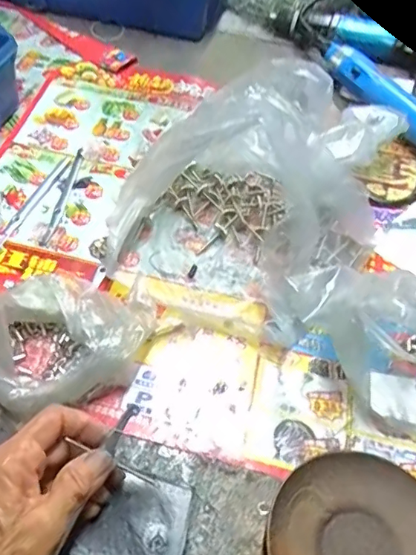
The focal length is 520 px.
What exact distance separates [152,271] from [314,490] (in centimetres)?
20.5

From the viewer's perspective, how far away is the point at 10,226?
448 millimetres

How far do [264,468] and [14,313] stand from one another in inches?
8.07

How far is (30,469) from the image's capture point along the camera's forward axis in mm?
264

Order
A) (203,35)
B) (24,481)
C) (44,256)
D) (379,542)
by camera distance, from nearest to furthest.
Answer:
(24,481) < (379,542) < (44,256) < (203,35)

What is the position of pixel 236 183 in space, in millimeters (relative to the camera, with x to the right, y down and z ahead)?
(27, -90, 499)

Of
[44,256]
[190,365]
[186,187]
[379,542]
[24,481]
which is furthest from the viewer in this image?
[186,187]

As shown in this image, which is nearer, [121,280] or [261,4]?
[121,280]

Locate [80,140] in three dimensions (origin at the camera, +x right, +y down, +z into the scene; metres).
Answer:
(-0.132, -0.142, 0.525)

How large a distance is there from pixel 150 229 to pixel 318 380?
0.625ft

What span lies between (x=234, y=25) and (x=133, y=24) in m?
0.14

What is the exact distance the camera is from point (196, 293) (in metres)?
0.43

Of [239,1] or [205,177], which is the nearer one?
[205,177]

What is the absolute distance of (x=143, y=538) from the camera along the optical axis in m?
0.30

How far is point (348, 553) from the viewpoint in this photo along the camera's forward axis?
322mm

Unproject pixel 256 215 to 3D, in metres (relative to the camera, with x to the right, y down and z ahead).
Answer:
(0.044, -0.057, 0.478)

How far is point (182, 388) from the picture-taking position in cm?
37.9

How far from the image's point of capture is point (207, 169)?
0.51 meters

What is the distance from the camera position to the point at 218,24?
0.71 meters

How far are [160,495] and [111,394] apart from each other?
8.1 cm

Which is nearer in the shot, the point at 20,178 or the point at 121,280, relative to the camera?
the point at 121,280

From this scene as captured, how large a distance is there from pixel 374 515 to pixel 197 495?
11.2 cm

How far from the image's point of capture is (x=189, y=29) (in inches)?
25.69
